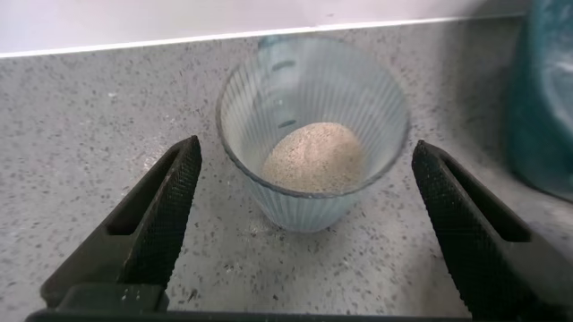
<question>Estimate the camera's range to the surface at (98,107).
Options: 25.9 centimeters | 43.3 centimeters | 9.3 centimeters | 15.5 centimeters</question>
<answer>25.9 centimeters</answer>
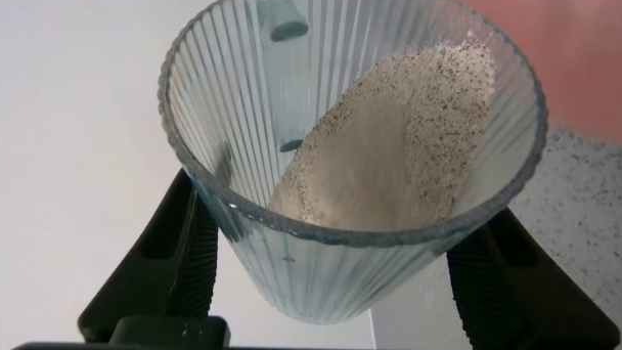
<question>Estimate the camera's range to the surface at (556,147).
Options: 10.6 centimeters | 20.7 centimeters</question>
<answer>20.7 centimeters</answer>
